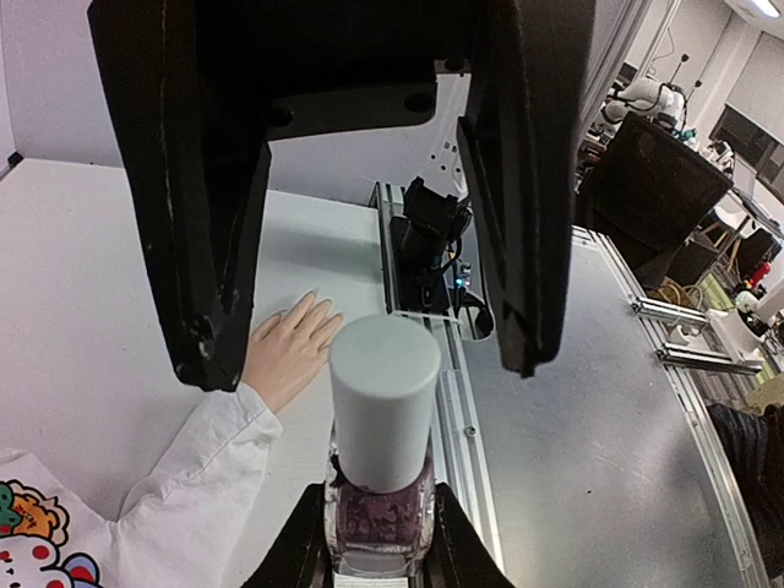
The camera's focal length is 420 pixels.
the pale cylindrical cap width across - 14mm.
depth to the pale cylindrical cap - 57mm.
